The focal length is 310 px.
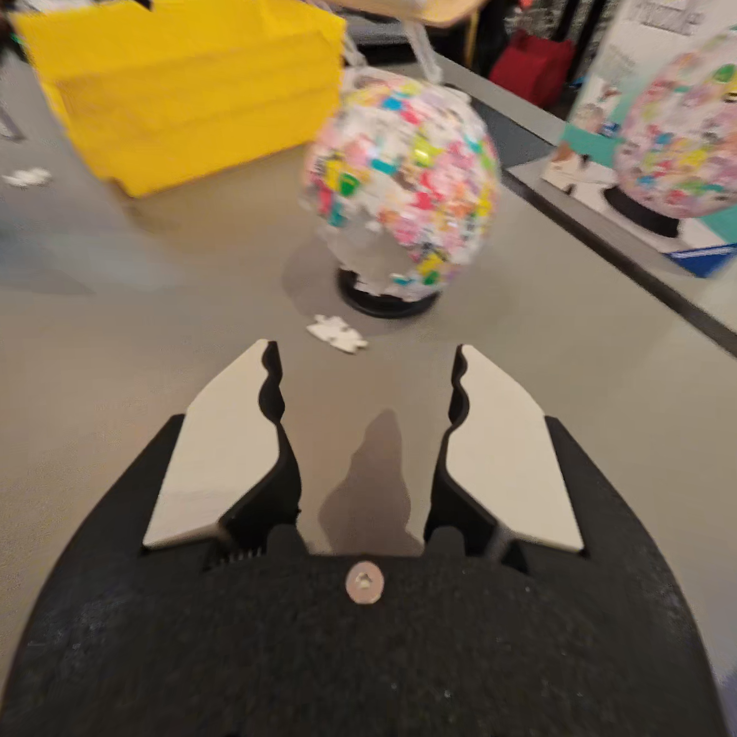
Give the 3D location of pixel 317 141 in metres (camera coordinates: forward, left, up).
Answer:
(0.176, 0.029, 0.129)

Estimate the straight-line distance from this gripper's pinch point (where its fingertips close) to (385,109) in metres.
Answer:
0.118

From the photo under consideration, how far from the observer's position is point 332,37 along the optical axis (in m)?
0.342

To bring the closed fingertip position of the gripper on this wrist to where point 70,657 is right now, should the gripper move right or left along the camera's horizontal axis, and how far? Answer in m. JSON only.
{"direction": "left", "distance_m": 0.042}

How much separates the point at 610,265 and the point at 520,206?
10.8 centimetres

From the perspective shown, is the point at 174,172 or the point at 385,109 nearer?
the point at 385,109

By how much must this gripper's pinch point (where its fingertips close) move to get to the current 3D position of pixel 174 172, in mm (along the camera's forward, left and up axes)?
(192, 210, 202)

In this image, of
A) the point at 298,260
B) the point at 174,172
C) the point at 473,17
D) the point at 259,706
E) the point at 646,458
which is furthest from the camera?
the point at 473,17

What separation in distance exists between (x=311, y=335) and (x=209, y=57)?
27.9 centimetres

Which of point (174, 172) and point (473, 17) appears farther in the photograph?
point (473, 17)

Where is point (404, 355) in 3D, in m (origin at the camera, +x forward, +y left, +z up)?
(0.231, -0.027, 0.010)

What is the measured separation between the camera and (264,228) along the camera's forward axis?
30.8 centimetres

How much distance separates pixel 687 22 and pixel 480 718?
40.2cm

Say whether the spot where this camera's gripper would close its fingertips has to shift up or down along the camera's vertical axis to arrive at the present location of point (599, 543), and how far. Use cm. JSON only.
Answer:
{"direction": "down", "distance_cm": 4.4}

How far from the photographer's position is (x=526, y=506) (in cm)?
6.5

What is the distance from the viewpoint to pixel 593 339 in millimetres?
239

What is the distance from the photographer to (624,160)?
28.4cm

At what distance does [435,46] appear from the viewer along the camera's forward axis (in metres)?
1.007

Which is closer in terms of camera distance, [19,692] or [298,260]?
[19,692]

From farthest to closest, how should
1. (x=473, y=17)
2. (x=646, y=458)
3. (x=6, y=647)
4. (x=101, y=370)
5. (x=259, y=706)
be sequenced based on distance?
(x=473, y=17) → (x=101, y=370) → (x=646, y=458) → (x=6, y=647) → (x=259, y=706)

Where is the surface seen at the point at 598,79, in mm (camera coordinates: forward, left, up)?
(275, -205, 257)

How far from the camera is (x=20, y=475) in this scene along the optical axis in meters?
0.183

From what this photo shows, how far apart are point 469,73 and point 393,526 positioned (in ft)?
2.316

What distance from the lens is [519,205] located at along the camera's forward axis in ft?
1.080

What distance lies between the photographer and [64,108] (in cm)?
25.3

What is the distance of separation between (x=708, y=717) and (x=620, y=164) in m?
0.391
